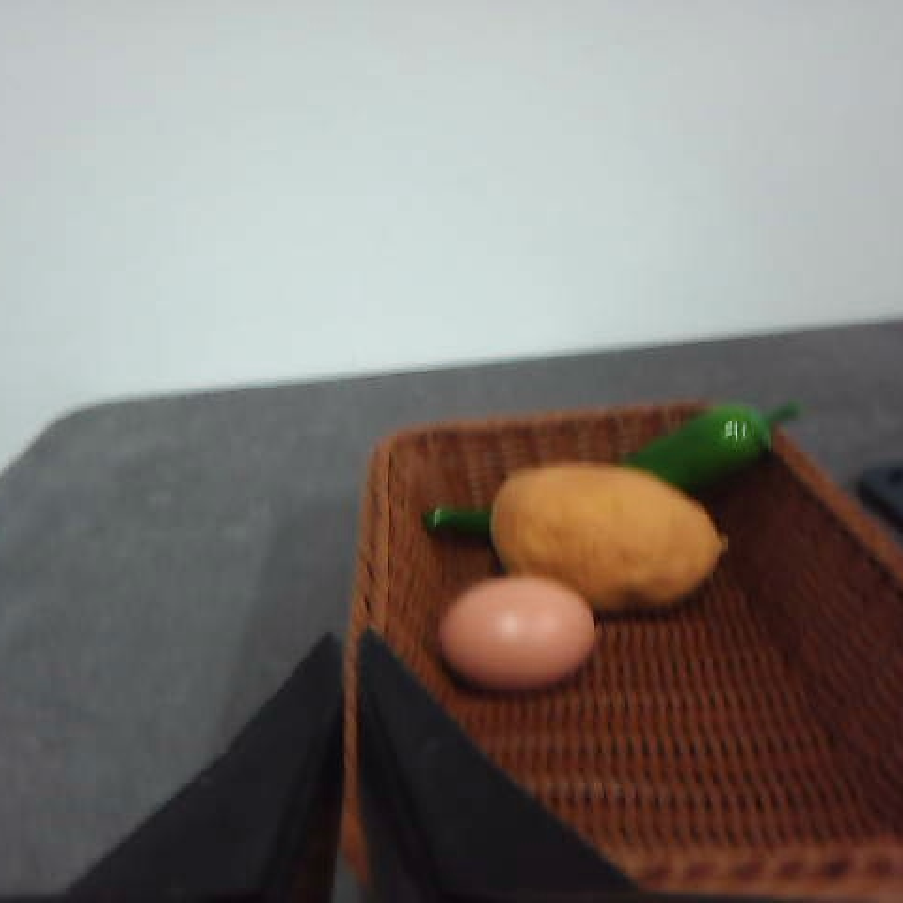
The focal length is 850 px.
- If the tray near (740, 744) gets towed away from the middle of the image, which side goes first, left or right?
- right
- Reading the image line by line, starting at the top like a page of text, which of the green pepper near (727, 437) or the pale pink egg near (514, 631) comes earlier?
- the green pepper
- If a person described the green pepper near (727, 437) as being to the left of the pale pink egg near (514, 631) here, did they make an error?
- yes
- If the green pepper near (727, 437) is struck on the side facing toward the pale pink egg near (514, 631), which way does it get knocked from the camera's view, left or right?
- right
